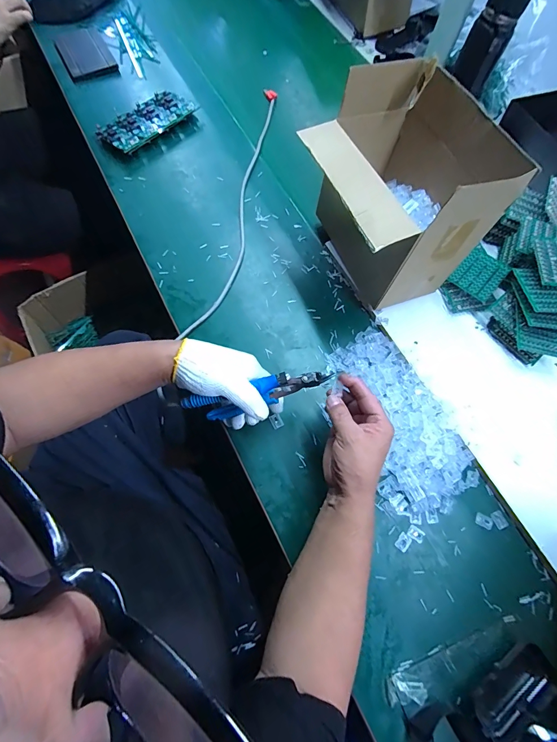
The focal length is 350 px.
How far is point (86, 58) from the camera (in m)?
0.777
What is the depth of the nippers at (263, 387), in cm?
45.3
